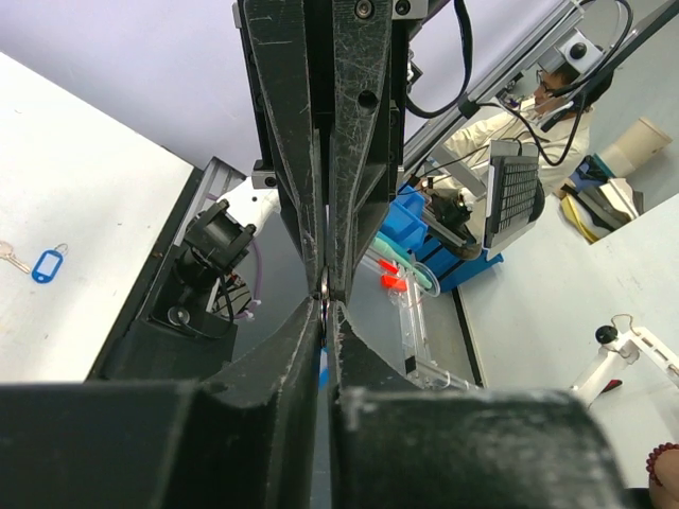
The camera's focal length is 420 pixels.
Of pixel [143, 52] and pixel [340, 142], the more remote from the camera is pixel [143, 52].
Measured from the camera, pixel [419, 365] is 0.84 m away.
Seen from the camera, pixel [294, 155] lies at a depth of 0.16 m.
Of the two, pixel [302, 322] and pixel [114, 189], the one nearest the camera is pixel [302, 322].
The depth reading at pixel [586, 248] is 2.38 m.
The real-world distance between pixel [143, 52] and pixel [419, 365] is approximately 0.76 m.
